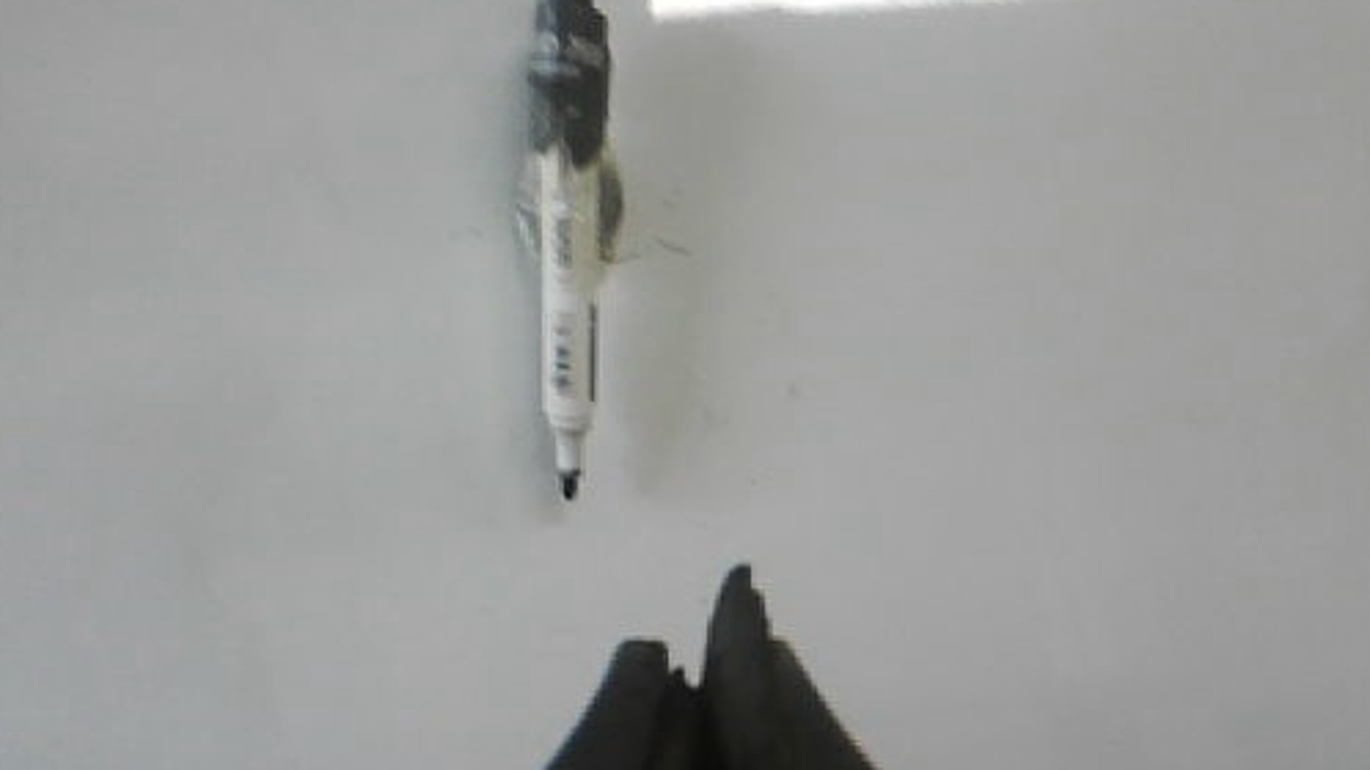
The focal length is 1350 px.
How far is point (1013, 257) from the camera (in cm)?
40.0
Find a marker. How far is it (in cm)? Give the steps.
Pixel: (570, 185)
Opposite edges: (535, 244), (609, 244)
Size in the image = 609 - 535 = 74 px
Actual size ~ 2.0 cm
Depth = focal length * actual size / size in the image = 1350 * 2.0 / 74 = 36.5 cm
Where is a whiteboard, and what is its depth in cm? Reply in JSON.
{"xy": [1101, 339], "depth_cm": 40.8}
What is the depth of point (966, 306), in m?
0.402
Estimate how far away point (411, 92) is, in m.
0.373
